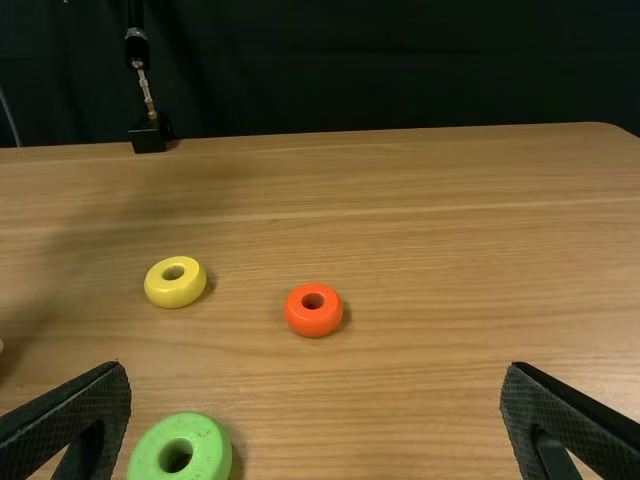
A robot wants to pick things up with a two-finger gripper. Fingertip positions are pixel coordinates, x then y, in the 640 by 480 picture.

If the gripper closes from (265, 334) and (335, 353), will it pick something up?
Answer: No

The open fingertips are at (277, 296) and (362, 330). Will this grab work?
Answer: Yes

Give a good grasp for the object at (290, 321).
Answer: [[271, 319], [357, 315]]

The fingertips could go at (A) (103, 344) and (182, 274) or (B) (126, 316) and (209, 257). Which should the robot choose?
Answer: B

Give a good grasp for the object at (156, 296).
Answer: [[135, 303], [218, 274]]

